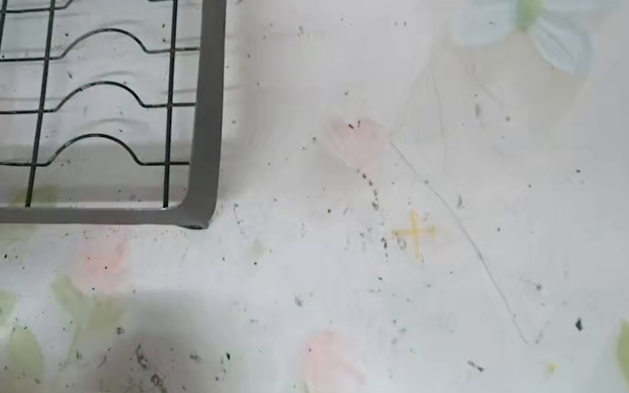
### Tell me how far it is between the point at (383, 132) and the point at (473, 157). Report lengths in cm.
That's roughly 5.5cm.

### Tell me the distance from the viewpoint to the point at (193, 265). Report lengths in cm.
Its depth is about 29.8cm.

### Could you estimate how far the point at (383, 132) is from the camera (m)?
Somewhere near 0.309m.

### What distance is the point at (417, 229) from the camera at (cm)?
Somewhere near 29.7cm.

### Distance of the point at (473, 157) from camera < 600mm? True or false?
True.

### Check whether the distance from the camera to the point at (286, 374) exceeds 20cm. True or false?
True.

